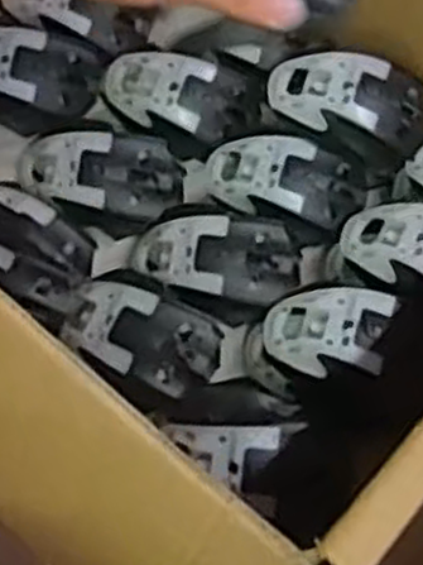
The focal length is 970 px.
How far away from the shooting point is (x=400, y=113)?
66.7 centimetres

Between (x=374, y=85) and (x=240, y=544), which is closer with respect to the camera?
(x=240, y=544)

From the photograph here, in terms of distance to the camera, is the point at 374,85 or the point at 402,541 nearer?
the point at 402,541

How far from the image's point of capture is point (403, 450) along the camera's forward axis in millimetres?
458

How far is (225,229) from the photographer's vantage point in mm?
656

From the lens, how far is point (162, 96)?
0.708 m

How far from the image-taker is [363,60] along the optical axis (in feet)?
2.156

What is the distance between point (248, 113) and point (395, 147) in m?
0.124

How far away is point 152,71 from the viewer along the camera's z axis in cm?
71.1

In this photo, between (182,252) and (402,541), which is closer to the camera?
(402,541)

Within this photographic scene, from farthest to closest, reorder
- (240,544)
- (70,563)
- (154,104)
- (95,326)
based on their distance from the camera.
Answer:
1. (154,104)
2. (95,326)
3. (70,563)
4. (240,544)

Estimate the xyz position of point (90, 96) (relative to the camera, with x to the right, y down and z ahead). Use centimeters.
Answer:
(-9.0, -13.9, 72.3)

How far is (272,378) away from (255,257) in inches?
3.21

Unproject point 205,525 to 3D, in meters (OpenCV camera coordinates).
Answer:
(-0.002, 0.108, 0.454)

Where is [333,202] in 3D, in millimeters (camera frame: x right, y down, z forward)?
(89, -58, 699)

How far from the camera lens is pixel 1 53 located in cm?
70.2

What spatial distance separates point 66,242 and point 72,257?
0.038ft

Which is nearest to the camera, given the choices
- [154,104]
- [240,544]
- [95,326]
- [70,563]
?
[240,544]

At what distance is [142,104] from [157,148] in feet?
0.168

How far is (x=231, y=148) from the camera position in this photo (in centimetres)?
70.1

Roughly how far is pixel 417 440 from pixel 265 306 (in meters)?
0.213

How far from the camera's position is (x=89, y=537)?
21.35 inches
